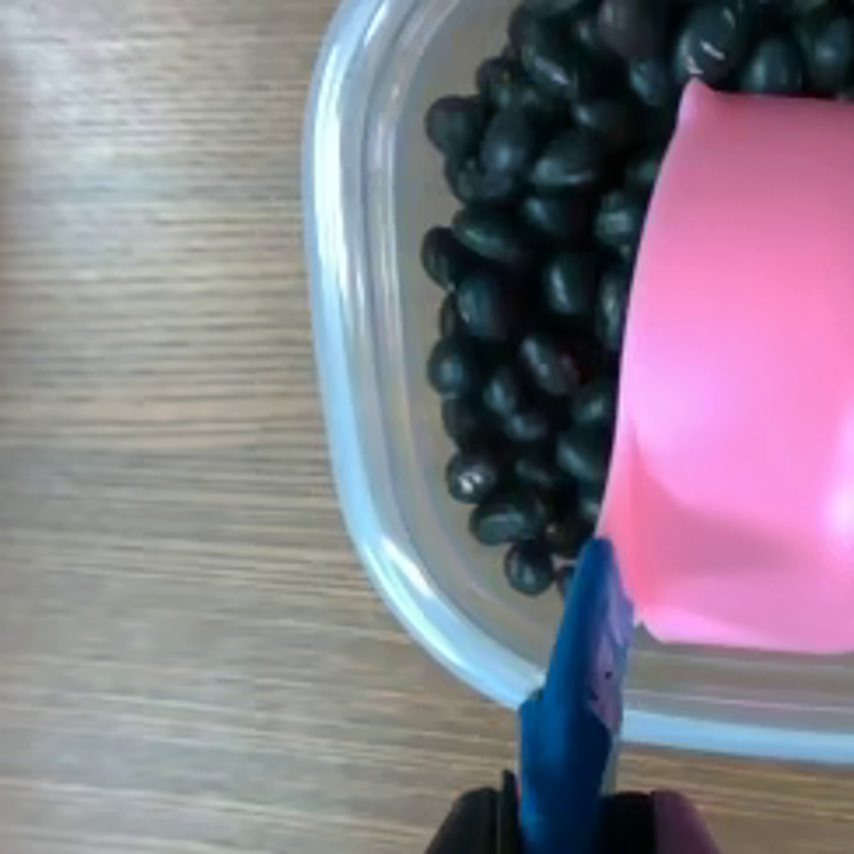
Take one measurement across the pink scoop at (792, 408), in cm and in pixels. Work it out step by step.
Physical size ≈ 6.8 cm
Endpoints: (763, 650), (829, 104)
Size in pixels = sqrt((829 - 763)^2 + (650 - 104)^2) = 550 px
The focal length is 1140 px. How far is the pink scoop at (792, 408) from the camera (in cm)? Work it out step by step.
Depth = focal length * physical size / size in pixels = 1140 * 6.8 / 550 = 14.1 cm
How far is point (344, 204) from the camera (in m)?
0.14
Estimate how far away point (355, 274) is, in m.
0.15
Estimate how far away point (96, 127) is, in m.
0.22
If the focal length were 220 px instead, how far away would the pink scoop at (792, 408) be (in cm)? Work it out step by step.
Depth = focal length * physical size / size in pixels = 220 * 6.8 / 550 = 2.7 cm
